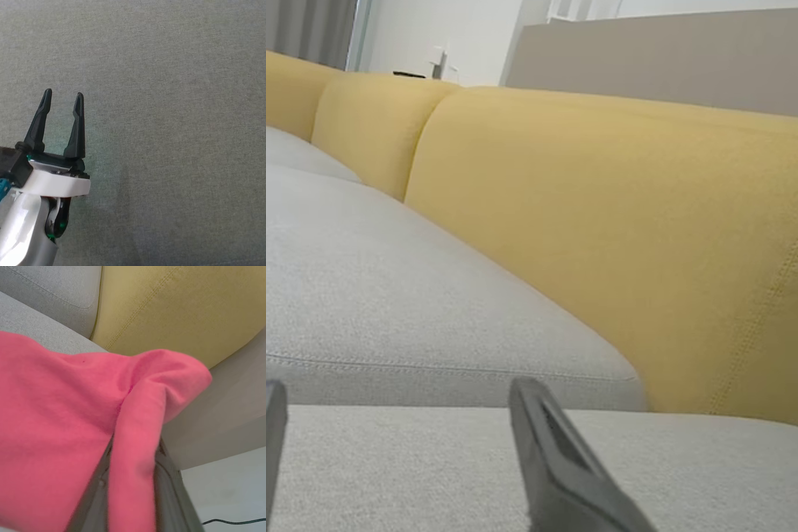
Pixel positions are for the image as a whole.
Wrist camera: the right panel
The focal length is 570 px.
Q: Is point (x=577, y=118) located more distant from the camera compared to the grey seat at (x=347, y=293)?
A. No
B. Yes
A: B.
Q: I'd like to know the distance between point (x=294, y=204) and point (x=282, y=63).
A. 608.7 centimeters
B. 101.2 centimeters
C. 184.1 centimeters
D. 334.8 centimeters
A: C.
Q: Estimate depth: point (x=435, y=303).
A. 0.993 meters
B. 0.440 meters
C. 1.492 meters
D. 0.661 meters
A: D.
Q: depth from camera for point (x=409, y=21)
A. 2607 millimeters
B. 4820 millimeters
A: A.
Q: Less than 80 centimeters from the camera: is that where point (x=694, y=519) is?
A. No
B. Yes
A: B.
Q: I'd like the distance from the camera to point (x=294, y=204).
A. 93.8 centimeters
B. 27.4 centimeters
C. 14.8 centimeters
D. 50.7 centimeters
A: A.
